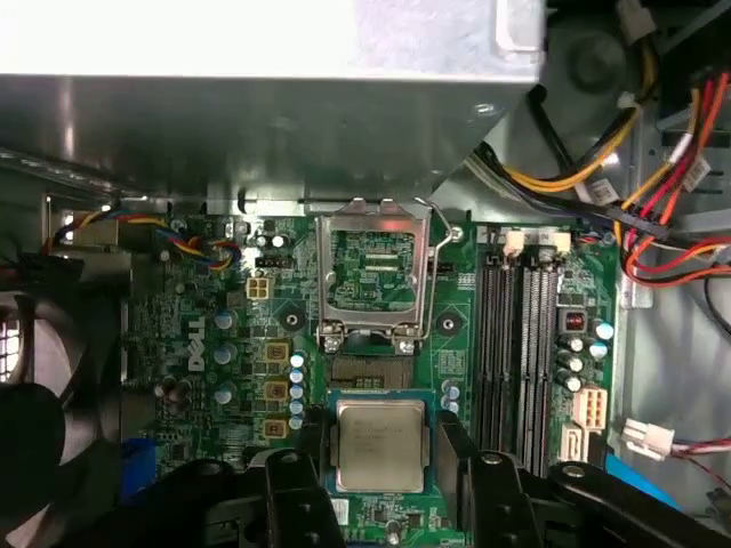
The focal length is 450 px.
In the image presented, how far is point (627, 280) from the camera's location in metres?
0.221

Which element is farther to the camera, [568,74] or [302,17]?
[568,74]

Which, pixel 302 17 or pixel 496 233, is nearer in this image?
pixel 302 17

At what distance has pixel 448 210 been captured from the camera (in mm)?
225

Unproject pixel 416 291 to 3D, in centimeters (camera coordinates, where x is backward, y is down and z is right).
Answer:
(-20.4, 0.4, 2.4)

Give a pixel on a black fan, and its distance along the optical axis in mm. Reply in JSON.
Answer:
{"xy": [29, 412], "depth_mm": 125}

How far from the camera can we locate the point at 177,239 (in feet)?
0.698

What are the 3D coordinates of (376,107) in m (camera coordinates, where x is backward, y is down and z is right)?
(-0.088, -0.034, 0.003)

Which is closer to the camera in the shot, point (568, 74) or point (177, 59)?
point (177, 59)

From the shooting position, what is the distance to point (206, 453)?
223mm

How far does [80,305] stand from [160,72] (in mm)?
108

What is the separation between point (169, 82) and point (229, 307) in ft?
0.486

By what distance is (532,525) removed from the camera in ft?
0.265

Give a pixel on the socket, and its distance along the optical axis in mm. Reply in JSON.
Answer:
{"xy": [369, 363], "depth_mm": 217}

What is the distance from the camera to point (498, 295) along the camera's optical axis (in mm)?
213

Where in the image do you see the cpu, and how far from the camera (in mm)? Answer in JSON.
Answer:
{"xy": [378, 446], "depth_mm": 156}

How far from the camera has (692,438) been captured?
9.30 inches

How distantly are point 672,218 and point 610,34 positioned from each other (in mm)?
98

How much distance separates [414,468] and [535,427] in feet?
0.287

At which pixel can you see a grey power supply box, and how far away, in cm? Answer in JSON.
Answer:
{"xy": [264, 126], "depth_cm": 10.3}

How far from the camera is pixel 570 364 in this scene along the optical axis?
20.7cm
